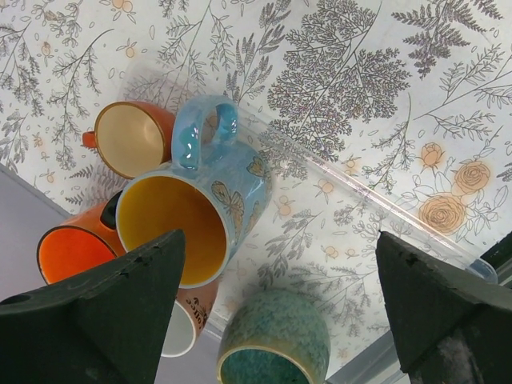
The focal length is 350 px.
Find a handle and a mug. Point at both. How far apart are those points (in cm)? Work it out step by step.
Handle: at (190, 118), depth ≈ 22.1 cm
Mug: at (226, 204), depth ≈ 22.2 cm
Gap in the image plane ≈ 6.0 cm
Depth gap = 22.2 - 22.1 = 0.1 cm
Straight-line distance = √(gap in the image plane² + depth gap²) = √(6.0² + 0.1²) = 6.0 cm
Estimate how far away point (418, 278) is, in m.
0.101
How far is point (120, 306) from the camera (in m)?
0.091
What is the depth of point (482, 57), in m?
0.258
